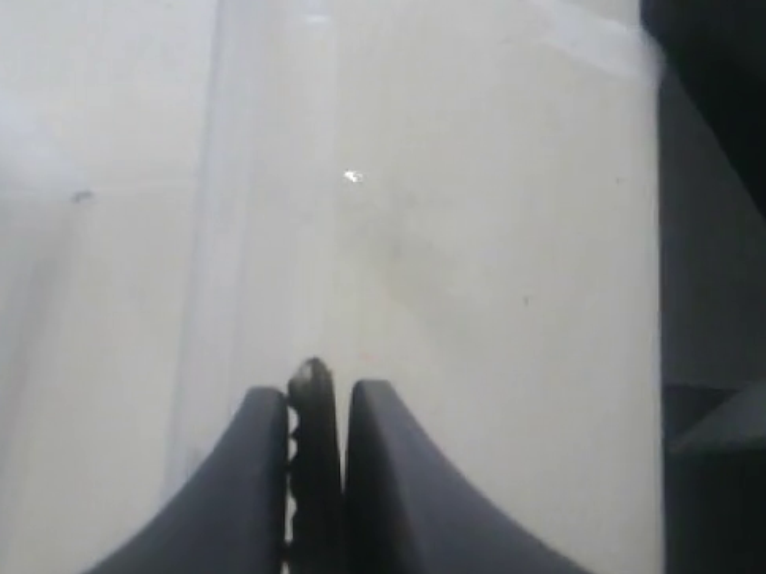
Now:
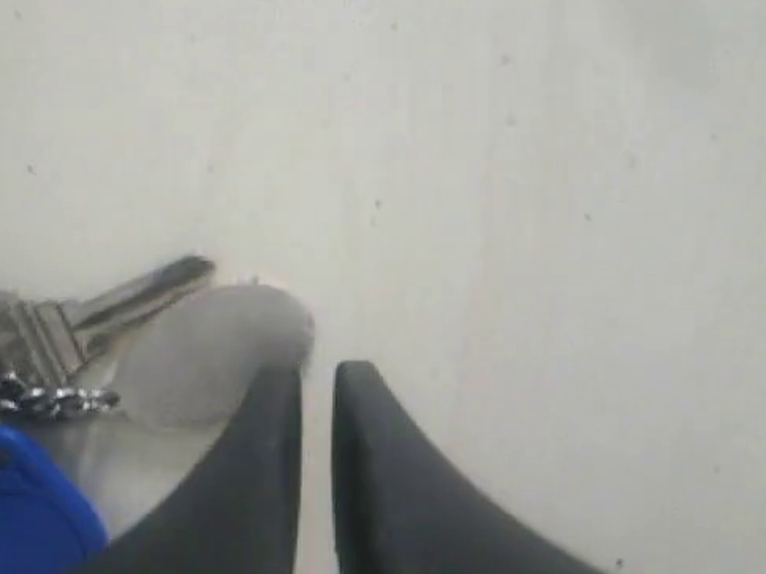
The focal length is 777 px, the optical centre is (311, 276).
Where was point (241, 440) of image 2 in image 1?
on the gripper
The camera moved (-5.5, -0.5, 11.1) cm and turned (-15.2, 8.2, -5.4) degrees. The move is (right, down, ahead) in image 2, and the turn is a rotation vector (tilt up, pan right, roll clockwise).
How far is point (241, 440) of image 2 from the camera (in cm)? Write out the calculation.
Match in image 1: it moves with the camera, so can't triangulate
Depth by eye ~ 10.1 cm
